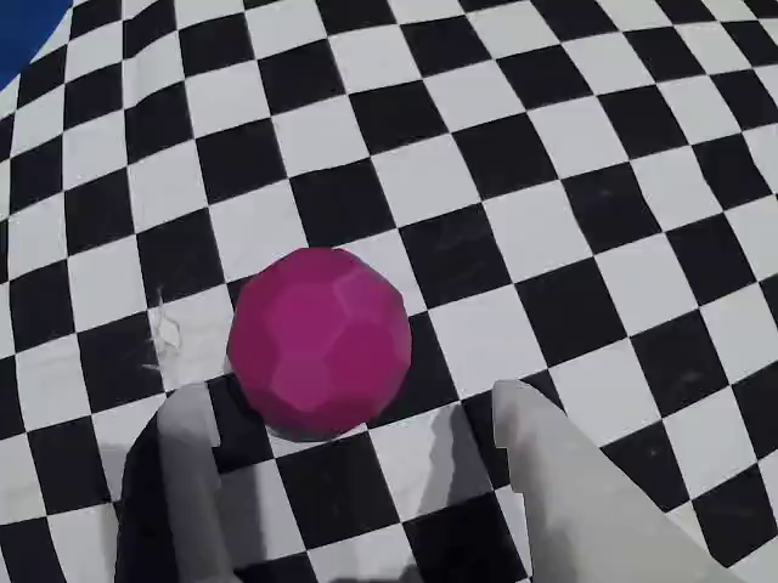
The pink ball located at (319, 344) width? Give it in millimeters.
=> I'd estimate 32 millimeters.
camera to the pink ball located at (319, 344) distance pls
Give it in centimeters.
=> Close to 10.6 centimeters.
